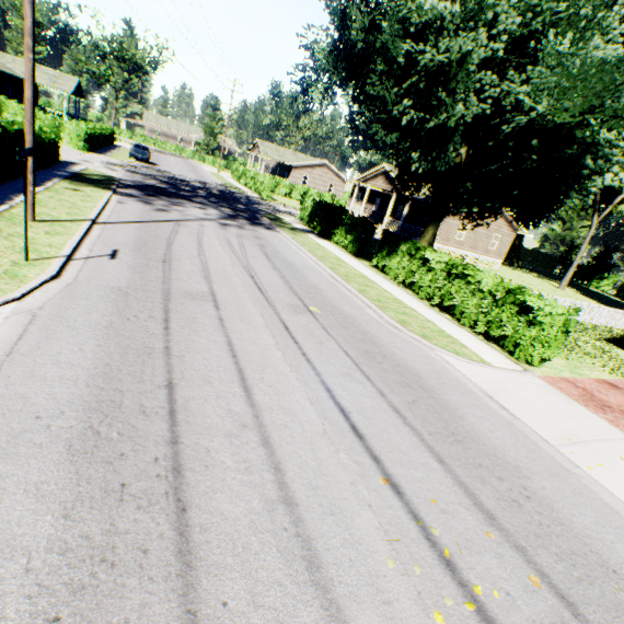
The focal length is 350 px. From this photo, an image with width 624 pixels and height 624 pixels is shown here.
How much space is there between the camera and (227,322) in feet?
25.6

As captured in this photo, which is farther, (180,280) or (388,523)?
(180,280)

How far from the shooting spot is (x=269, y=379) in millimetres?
6201

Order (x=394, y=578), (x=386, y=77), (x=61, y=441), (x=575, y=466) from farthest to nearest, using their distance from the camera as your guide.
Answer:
(x=386, y=77)
(x=575, y=466)
(x=61, y=441)
(x=394, y=578)

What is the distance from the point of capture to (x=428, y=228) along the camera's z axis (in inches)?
692

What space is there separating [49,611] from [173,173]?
3852 centimetres

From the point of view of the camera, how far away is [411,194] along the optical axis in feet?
64.0

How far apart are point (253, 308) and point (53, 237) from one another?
5.73m

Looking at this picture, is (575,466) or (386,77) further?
(386,77)

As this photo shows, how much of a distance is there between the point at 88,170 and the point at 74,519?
23.8 meters

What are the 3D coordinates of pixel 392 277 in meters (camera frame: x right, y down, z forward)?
(3.91, -1.66, 17.12)

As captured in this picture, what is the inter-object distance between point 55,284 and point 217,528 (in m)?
6.31

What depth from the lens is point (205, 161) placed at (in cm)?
7136

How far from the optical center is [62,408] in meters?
4.26

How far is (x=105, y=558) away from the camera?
116 inches

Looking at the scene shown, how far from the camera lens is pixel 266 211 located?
27.9m

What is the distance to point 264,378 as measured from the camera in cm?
618

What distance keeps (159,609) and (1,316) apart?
5.29 metres

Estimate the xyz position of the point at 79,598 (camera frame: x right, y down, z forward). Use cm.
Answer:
(-179, 221, 265)

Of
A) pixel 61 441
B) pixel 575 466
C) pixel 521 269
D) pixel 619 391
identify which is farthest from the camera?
pixel 521 269

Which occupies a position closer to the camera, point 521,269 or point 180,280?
point 180,280

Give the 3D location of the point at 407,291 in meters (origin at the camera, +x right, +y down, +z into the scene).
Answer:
(4.38, -0.91, 16.09)

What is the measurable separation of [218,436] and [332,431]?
68.6 inches
